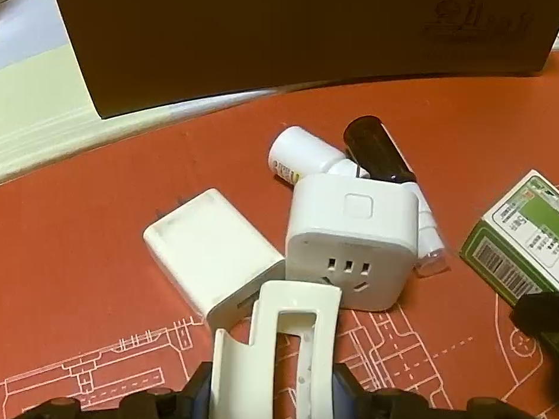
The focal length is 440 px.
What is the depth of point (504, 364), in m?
0.179
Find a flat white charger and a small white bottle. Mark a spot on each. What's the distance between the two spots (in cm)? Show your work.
Flat white charger: at (211, 251), depth: about 18.0 cm
Small white bottle: at (299, 156), depth: about 21.1 cm
Difference across the image: about 6.1 cm
Depth difference = 21.1 - 18.0 = 3.1 cm
Straight-line distance = sqrt(difference across the image^2 + depth difference^2) = sqrt(6.1^2 + 3.1^2) = 6.8 cm
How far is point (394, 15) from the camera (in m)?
0.231
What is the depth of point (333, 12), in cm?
22.4
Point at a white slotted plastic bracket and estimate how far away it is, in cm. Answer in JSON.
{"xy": [288, 363], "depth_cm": 17.6}
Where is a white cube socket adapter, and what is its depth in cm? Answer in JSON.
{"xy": [353, 239], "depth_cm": 14.7}
